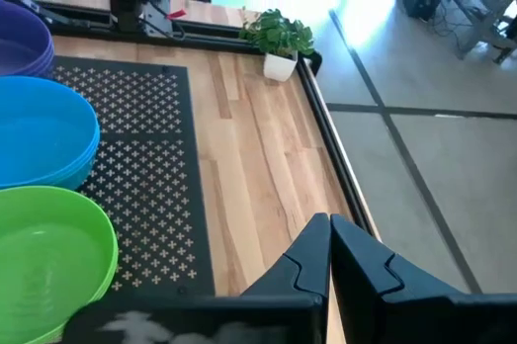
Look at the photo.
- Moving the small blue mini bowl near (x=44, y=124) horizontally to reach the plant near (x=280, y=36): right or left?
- Right.
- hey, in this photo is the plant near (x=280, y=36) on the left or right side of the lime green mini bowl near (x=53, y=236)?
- Right.
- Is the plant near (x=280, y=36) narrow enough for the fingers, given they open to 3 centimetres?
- Nope.
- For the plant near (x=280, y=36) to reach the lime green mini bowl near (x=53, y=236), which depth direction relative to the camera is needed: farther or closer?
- Closer.
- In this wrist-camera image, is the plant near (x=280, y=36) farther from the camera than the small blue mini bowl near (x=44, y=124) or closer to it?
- Farther.
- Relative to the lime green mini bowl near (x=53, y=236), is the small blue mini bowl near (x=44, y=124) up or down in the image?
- Up.
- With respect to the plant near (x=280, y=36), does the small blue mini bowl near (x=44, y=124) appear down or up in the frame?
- Down.
